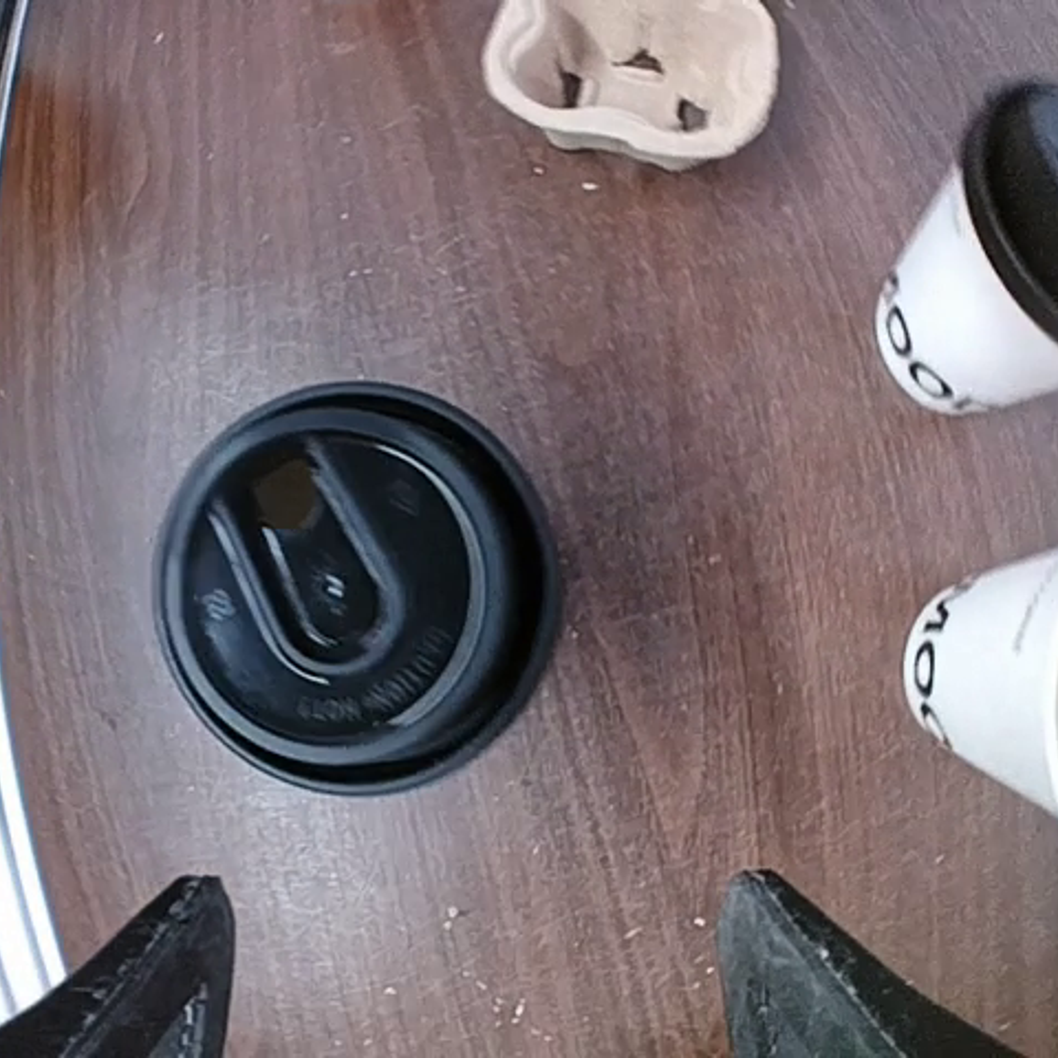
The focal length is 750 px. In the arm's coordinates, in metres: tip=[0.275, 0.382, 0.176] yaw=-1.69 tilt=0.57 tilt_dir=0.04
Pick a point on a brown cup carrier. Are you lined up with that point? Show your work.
Brown cup carrier: pixel (664, 82)
Going straight down, the gripper lands at: (524, 749)
Error right in the picture ≈ 0.070 m
Error up in the picture ≈ 0.263 m
Picture right, in the arm's axes = (cos(yaw), sin(yaw)) = (cos(-1.69), sin(-1.69)) = (-0.119, -0.993)
Picture up, in the arm's axes = (-sin(yaw), cos(yaw)) = (0.993, -0.119)
Move = error right × picture right + error up × picture up = 0.070 × (-0.119, -0.993) + 0.263 × (0.993, -0.119) = (0.253, -0.101) m
Goal = tip + move = (0.275, 0.382) + (0.253, -0.101) = (0.528, 0.281) m
Distance to move = √(0.253² + (-0.101)²) = 0.272 m
Lined up (within 0.02 m)? 0.272 ≥ 0.02, so no
